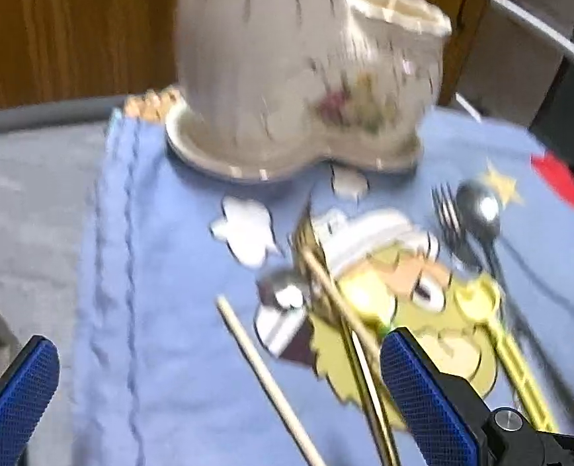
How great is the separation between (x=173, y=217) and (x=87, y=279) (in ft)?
0.199

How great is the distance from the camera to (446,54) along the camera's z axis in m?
0.740

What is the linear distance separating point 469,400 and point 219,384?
0.376 ft

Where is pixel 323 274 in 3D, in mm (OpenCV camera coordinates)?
(18, 20, 201)

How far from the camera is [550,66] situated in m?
0.514

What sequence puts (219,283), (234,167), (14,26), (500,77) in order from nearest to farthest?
(219,283)
(234,167)
(500,77)
(14,26)

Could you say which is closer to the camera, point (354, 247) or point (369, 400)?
point (369, 400)

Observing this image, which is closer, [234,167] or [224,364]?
[224,364]

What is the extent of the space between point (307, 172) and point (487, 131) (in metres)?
0.228

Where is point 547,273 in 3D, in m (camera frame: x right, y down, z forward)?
(0.198, 0.031, 0.259)

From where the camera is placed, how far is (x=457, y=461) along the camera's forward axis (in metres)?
0.069

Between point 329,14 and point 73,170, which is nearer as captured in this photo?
point 329,14

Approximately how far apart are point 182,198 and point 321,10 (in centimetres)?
13.2

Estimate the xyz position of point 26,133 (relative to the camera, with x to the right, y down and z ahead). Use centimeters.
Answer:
(-75.0, -29.3, 98.8)

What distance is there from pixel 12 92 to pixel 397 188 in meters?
1.068

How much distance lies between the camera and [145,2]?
852mm

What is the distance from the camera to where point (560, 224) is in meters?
0.306

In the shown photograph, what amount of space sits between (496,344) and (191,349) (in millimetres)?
168

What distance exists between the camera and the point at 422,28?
200 mm

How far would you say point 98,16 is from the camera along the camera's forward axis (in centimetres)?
82.8

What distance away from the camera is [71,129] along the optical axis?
1031 mm

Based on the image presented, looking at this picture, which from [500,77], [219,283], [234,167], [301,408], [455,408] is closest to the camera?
[455,408]

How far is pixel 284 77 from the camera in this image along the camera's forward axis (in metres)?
0.190
